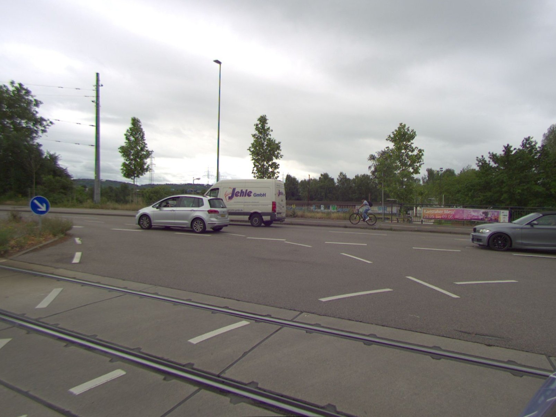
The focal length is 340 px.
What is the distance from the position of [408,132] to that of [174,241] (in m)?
19.0

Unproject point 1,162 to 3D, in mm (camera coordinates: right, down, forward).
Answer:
(-28576, -4591, 36106)

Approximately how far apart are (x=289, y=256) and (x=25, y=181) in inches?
1578

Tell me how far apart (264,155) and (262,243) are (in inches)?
661

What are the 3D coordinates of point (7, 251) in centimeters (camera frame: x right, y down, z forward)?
(-626, 95, 811)

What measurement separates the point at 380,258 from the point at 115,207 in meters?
28.4

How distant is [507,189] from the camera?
137 feet

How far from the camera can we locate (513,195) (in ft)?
136

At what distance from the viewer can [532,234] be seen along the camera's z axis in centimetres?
1124

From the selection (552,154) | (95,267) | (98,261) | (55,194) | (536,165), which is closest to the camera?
(95,267)

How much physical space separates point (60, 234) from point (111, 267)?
5.46m

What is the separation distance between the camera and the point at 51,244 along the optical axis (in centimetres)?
950

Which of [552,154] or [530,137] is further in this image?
[530,137]

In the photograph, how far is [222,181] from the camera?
65.8 ft

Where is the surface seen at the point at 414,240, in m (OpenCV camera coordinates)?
(5.51, 1.24, 13.88)

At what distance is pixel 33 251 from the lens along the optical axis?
8.51 metres

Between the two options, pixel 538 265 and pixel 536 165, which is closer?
pixel 538 265

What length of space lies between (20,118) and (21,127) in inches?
47.9

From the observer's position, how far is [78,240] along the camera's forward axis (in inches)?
409

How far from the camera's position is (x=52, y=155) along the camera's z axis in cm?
4255

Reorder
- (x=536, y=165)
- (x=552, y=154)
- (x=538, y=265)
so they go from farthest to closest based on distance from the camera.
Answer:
1. (x=536, y=165)
2. (x=552, y=154)
3. (x=538, y=265)

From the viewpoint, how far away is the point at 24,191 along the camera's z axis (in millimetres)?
37601

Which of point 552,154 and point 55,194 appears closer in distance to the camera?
point 55,194
